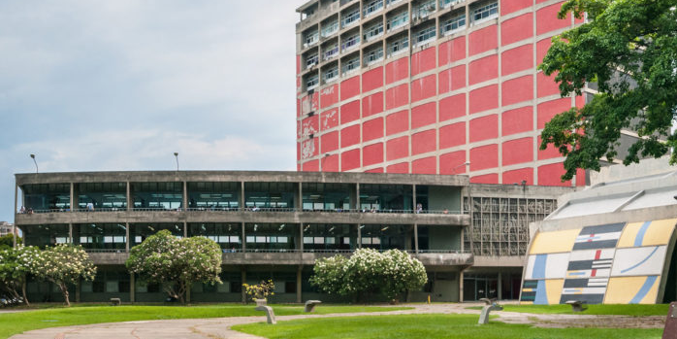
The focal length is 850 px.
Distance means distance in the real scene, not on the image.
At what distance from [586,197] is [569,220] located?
14.6 ft

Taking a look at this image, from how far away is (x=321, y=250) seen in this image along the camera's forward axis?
7572cm

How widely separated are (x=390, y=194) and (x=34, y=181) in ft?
105

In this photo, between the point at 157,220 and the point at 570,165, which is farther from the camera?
the point at 157,220

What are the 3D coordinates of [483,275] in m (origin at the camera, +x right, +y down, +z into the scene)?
(13.43, 9.80, 79.06)

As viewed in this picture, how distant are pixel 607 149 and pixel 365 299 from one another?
40.4 meters

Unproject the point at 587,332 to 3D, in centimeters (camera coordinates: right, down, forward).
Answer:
(696, 456, 2394)

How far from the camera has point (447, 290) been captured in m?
77.8

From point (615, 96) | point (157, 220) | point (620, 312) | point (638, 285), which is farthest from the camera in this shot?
point (157, 220)

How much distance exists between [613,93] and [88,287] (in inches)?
2175

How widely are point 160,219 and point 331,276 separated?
17.0m

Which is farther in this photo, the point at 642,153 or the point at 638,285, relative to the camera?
the point at 638,285

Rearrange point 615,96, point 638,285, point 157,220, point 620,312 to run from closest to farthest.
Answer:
1. point 615,96
2. point 620,312
3. point 638,285
4. point 157,220

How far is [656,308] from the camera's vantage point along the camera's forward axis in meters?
38.6

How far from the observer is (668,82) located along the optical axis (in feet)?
88.3

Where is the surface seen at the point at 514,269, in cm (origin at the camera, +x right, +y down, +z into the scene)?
(1617, 919, 7847)

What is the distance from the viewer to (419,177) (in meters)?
76.1

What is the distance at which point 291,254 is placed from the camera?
2837 inches

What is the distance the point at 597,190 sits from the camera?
188 feet

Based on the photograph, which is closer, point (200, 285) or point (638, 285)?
point (638, 285)

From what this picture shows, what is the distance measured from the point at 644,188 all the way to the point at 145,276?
35584 mm

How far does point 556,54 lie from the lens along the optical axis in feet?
101

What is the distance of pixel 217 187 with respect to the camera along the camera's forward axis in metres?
75.6
